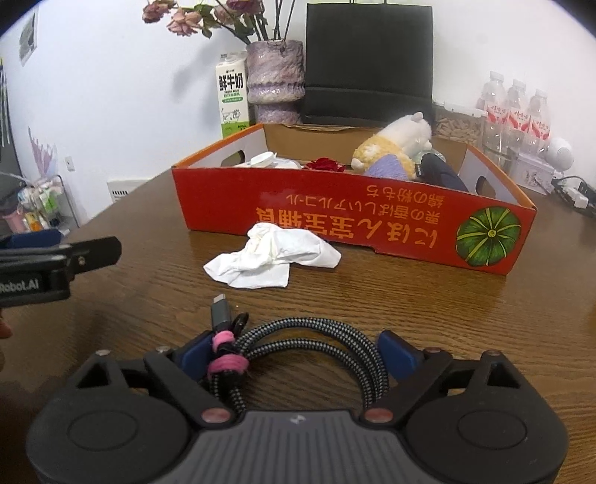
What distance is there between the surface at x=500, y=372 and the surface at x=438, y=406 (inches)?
1.5 inches
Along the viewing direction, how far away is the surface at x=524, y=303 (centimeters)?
17.7 centimeters
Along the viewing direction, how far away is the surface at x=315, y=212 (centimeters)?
22.1 centimeters
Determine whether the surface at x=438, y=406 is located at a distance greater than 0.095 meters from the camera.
No
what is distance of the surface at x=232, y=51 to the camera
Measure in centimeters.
55.3 centimeters
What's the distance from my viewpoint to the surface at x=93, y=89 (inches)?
28.5 inches
